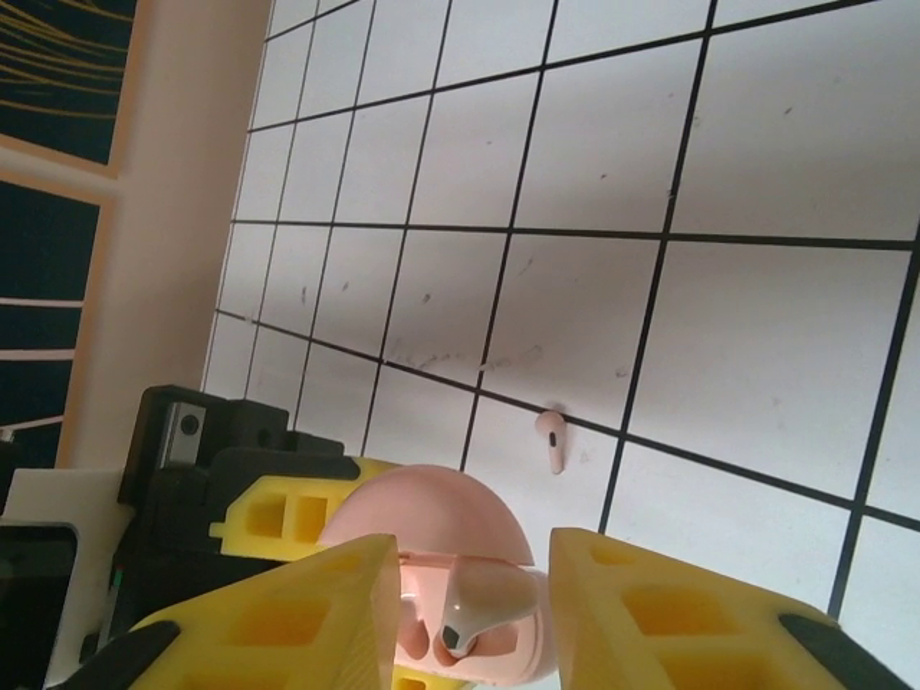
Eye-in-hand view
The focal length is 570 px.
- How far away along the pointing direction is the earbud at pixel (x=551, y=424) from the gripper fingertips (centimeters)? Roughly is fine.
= 19
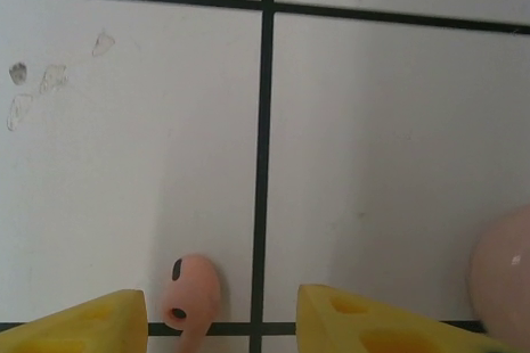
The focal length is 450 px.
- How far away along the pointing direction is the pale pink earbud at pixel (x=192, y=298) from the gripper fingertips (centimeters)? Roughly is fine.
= 2
